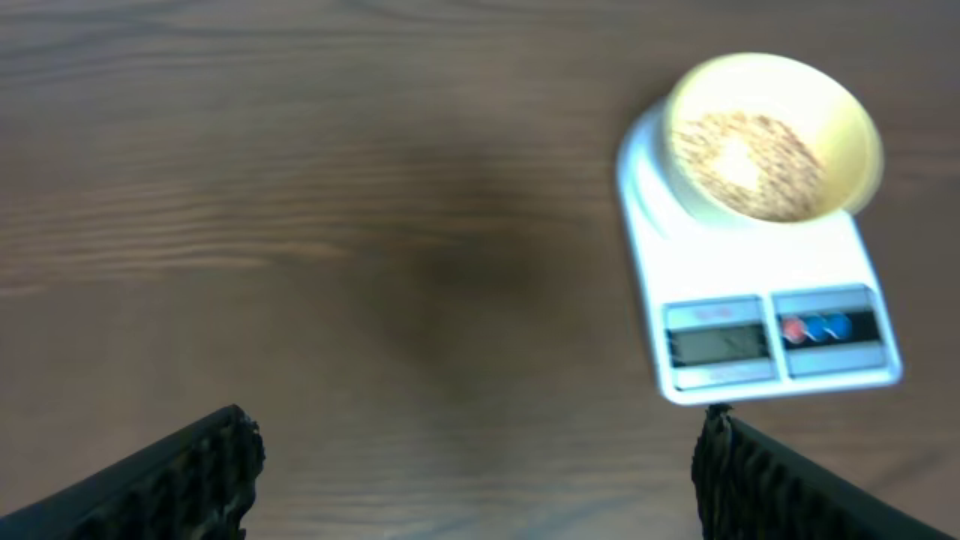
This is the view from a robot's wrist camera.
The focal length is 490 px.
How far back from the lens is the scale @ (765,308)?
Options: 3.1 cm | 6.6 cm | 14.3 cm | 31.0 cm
31.0 cm
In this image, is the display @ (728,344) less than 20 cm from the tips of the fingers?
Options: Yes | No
No
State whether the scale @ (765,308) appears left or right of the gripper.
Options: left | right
right
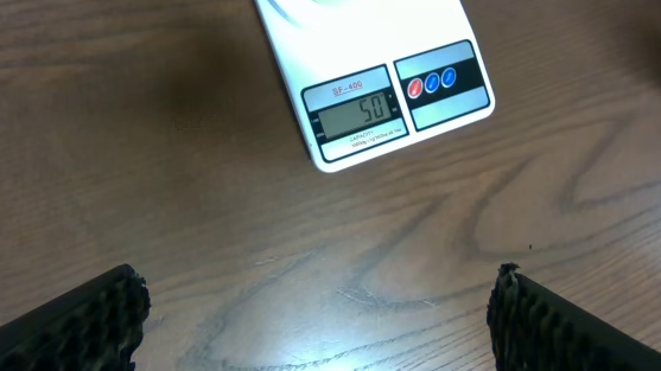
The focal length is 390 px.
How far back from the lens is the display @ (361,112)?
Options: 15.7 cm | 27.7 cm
27.7 cm
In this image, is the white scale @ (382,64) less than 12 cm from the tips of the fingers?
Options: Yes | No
No
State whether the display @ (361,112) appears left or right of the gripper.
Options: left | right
right
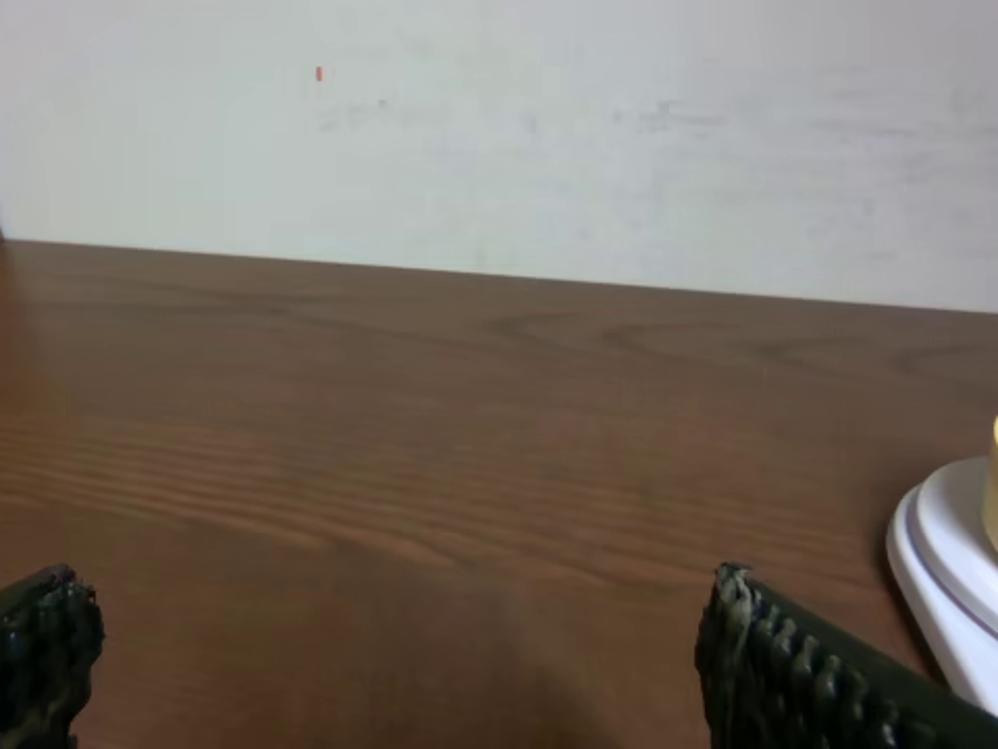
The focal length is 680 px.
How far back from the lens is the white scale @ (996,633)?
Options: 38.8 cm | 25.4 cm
25.4 cm
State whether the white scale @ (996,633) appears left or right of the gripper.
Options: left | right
right
